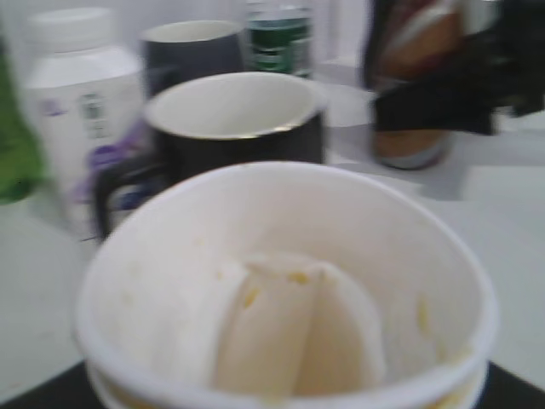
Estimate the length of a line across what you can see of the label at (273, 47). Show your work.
True size ~ 5.1 cm
Endpoints: (252, 47), (310, 47)
Apparent size = 310 - 252 = 58 px
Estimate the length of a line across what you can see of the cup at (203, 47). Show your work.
True size ~ 7.9 cm
Endpoints: (147, 63), (242, 37)
Apparent size = sqrt((242 - 147)**2 + (63 - 37)**2) = 98 px
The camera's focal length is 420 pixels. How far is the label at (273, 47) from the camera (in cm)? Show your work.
Depth = focal length * true size / apparent size = 420 * 5.1 / 58 = 36.9 cm
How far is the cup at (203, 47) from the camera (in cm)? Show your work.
Depth = focal length * true size / apparent size = 420 * 7.9 / 98 = 33.9 cm
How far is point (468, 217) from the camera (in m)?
0.240
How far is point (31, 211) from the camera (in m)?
0.280
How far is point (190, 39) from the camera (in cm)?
36.6
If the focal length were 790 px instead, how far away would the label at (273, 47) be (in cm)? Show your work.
Depth = focal length * true size / apparent size = 790 * 5.1 / 58 = 69.5 cm
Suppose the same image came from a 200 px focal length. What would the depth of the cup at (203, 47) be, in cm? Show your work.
Depth = focal length * true size / apparent size = 200 * 7.9 / 98 = 16.1 cm
